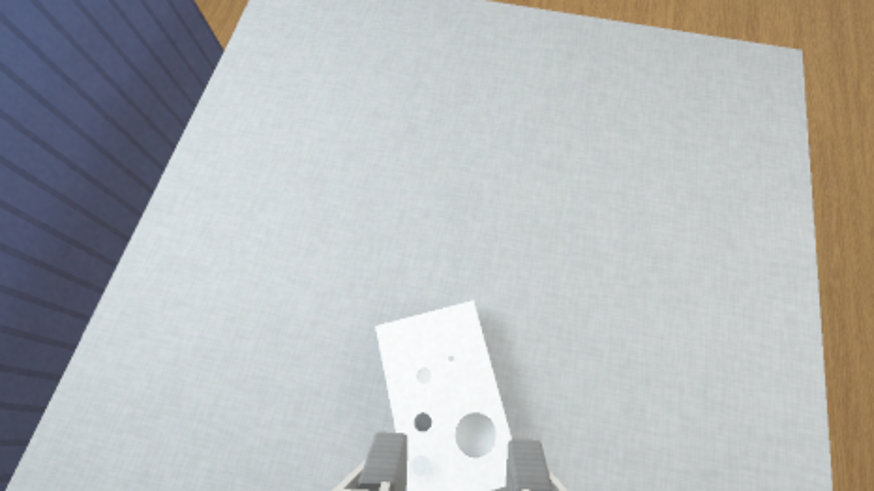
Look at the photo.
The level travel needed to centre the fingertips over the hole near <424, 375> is 6.9 cm.
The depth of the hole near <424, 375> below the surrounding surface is 0.6 cm.
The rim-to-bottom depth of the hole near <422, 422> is 3.1 cm.
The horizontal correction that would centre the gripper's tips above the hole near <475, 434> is 1.9 cm.
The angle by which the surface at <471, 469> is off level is 0°.
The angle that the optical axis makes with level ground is 70°.
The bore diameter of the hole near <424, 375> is 1.3 cm.
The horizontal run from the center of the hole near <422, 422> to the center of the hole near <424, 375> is 3.7 cm.
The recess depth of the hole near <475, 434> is 2.4 cm.
